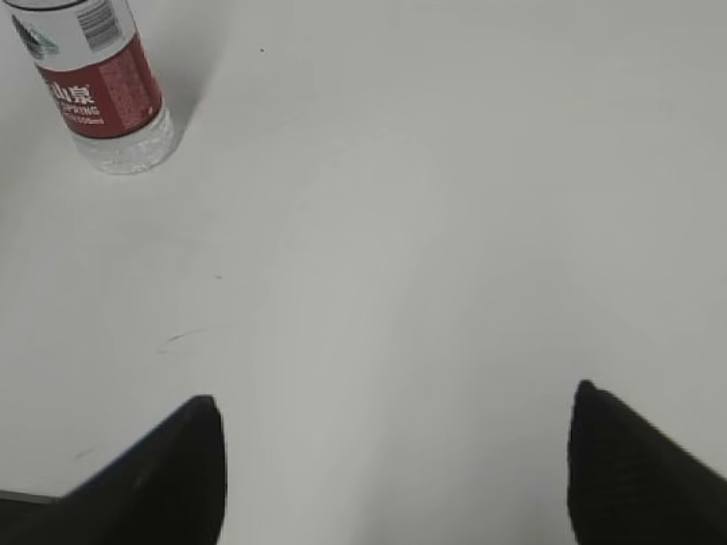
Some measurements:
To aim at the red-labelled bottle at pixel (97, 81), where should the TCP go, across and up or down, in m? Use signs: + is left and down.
[0.16, -0.03]
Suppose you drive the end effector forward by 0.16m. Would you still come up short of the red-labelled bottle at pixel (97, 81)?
yes
